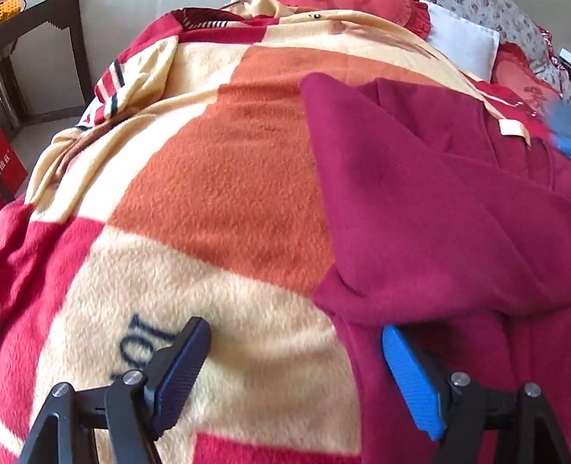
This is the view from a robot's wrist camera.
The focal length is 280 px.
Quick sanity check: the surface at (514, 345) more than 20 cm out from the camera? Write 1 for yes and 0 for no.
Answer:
0
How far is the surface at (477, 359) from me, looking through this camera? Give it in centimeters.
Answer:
10.3 cm
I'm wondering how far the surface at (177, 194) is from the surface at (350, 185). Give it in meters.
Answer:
0.090 m
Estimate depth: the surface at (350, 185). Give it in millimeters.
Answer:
128 mm
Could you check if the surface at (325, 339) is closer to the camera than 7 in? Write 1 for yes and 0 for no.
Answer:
1
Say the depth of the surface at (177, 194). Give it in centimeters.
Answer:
13.9 cm
